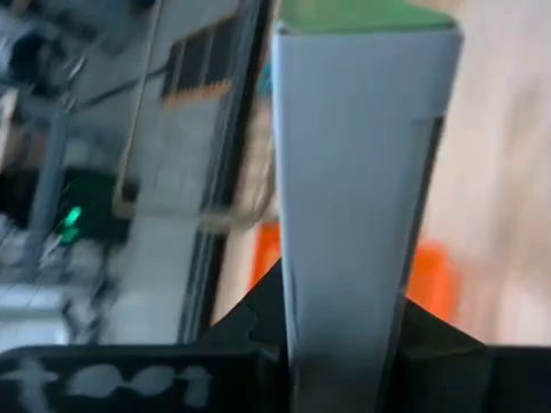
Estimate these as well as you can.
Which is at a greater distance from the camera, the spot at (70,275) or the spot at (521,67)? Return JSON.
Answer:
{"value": "spot at (70,275)"}
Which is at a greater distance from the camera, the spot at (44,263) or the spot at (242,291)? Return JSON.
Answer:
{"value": "spot at (44,263)"}
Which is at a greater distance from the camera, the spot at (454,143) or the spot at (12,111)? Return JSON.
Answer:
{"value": "spot at (12,111)"}
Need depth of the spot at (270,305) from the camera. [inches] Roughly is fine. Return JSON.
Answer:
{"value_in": 3}
